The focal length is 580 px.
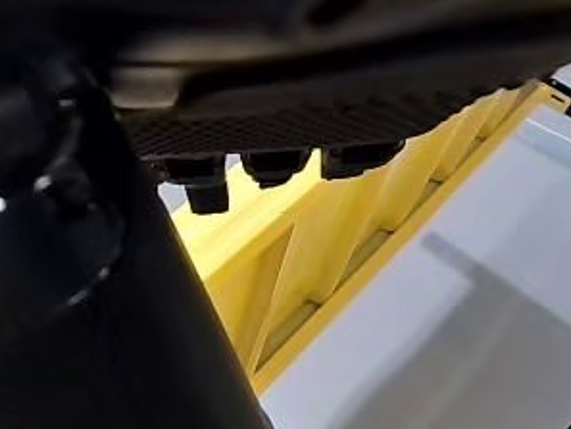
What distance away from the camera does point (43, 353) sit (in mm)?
53

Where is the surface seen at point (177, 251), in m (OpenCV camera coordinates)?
(-0.012, 0.004, 0.063)

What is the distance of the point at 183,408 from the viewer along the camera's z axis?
0.195 feet

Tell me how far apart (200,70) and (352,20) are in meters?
0.015

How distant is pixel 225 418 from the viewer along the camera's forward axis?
6.4 centimetres

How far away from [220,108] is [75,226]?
0.068 feet

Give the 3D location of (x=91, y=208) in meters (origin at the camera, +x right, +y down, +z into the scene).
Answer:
(-0.019, -0.001, 0.056)

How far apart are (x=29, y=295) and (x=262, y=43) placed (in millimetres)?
33

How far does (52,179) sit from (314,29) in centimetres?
2.9

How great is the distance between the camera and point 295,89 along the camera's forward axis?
0.065 meters

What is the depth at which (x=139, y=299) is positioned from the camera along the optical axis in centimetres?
5.7

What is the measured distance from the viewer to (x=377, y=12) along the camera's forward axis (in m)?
0.059

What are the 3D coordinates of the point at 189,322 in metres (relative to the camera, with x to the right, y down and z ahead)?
(-0.011, 0.012, 0.062)

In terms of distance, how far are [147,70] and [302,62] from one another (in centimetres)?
1.6

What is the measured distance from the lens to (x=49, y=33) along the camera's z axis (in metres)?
0.055

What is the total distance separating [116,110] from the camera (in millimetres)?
61

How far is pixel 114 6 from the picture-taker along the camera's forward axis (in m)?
0.054
